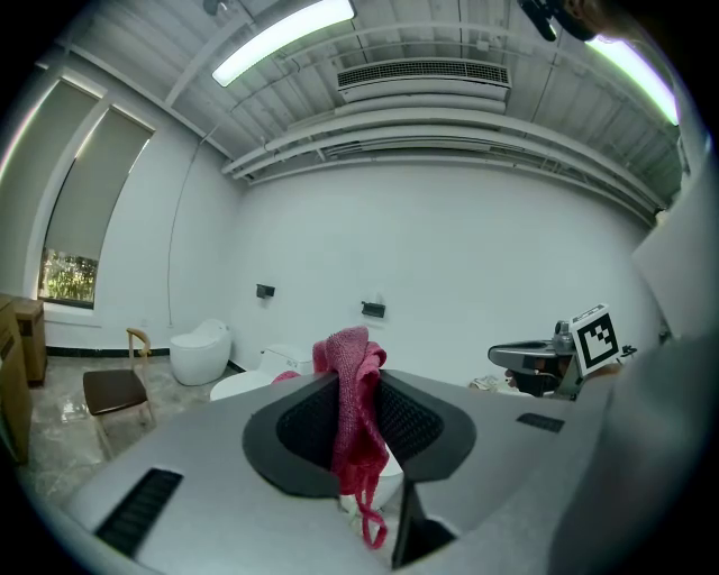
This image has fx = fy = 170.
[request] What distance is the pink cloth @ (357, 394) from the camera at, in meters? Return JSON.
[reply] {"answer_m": 0.086}
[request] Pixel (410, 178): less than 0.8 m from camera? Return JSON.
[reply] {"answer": false}
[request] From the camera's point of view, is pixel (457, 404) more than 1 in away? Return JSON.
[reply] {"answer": true}
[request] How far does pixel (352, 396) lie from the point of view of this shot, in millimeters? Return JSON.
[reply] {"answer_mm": 87}
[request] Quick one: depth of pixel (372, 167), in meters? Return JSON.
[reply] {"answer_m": 1.430}
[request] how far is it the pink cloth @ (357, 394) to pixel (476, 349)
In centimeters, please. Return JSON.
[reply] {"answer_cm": 129.3}
